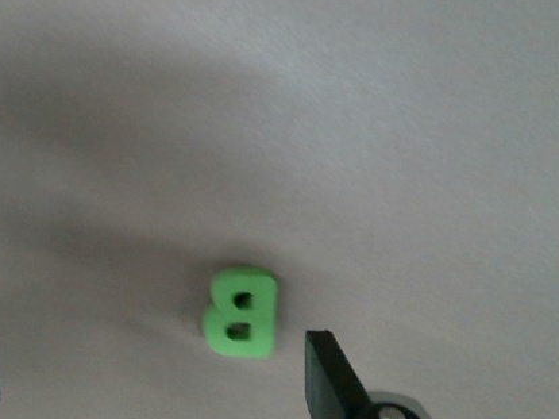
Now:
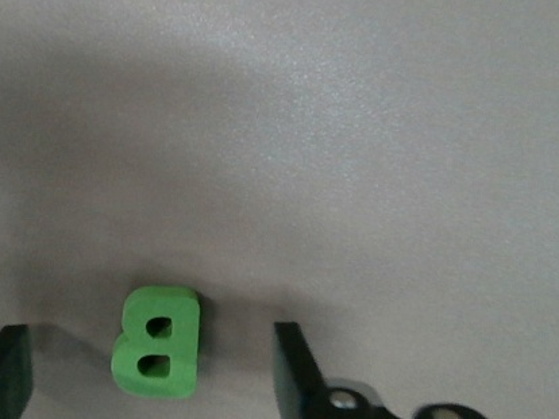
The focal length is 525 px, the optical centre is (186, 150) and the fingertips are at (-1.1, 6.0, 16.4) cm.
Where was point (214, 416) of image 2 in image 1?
[291, 372]
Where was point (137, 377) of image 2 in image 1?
[224, 340]
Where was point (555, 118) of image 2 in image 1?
out of view
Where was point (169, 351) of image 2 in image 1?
[251, 319]
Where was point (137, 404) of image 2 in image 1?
[224, 362]
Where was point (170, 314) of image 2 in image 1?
[251, 289]
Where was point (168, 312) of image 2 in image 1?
[249, 288]
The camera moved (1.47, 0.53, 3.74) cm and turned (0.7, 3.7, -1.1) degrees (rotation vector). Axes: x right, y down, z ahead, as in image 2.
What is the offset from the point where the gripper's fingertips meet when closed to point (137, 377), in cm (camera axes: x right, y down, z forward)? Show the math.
Same point in image 1: (224, 340)
Lens distortion: small
With the camera's turn undone = (224, 340) rotated by (-0.7, -3.7, 1.1) degrees = (186, 347)
Disparity in x = 186 − 137 = 49 px
Pixels from centre = 186 − 186 = 0 px
Depth = (focal length × move right − pixels from centre × move ahead) ÷ disparity = (525 × 1.47 − 0 × 3.74) ÷ 49 = (771.75 − 0) ÷ 49 = 771.75 ÷ 49 = 15.8 cm
Right of the camera = (x − centre x) × depth ÷ focal length = (137 − 186) × 15.8 ÷ 525 = -1.5 cm
Down from the camera = (y − centre y) × depth ÷ focal length = (377 − 150) × 15.8 ÷ 525 = 6.8 cm
Offset = (right, down, depth) − fingertips = (-1.5, 6.8, 15.8) − (-1.1, 6.0, 16.4) = (-0.4, 0.8, -0.6) cm
Is that point where the fingertips would close? yes
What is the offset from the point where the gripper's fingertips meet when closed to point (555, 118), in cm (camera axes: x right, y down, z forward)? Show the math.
Same point in image 1: out of view, so can't triangulate
Depth by eye ≈ 15.4 cm
Right of the camera ≈ 11.0 cm
Down from the camera ≈ -1.0 cm
Offset = (right, down, depth) − fingertips = (11.0, -1.0, 15.4) − (-1.1, 6.0, 16.4) = (12.1, -7.0, -1.0) cm
Is that point where the fingertips would close? no
